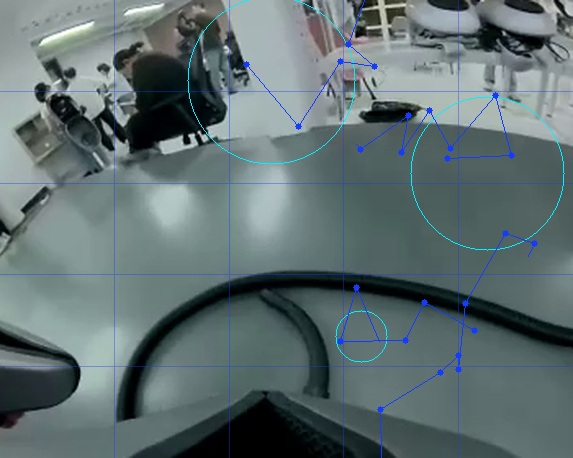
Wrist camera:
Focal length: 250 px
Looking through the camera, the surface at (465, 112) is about 133.3 centimeters away.
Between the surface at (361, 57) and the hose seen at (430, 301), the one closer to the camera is the hose seen at (430, 301).
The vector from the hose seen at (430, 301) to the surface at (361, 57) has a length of 105.6 centimeters.
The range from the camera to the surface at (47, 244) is 124.0 centimeters.
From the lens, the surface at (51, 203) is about 200.8 centimeters away.
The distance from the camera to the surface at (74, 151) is 278.6 centimeters.
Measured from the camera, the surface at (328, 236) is 66.9 centimeters away.
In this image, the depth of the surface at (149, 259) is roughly 78.6 centimeters.
